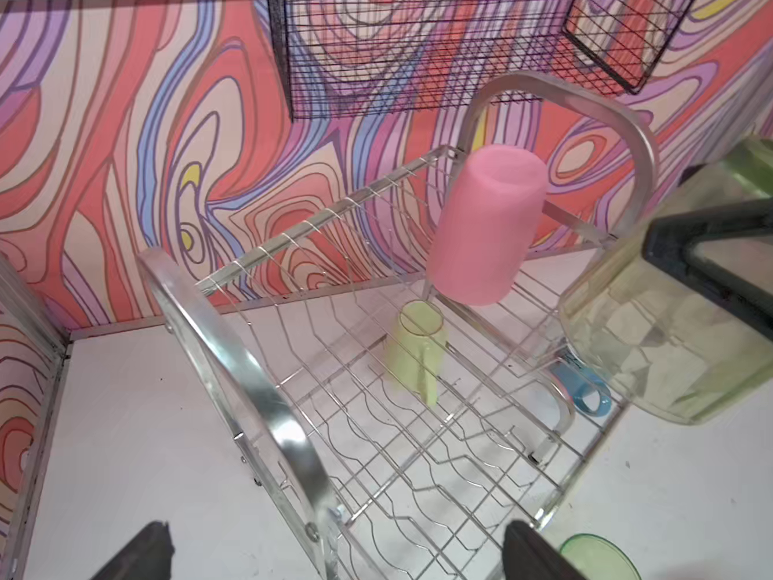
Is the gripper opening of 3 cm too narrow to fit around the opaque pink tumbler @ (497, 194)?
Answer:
Yes
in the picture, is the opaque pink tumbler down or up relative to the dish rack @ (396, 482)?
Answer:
Up
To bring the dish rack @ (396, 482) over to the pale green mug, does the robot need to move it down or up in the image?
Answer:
Up
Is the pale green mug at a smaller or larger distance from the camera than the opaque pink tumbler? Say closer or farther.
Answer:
Farther
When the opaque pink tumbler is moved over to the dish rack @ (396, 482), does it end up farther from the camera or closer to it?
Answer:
Farther
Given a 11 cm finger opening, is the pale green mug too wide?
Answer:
No
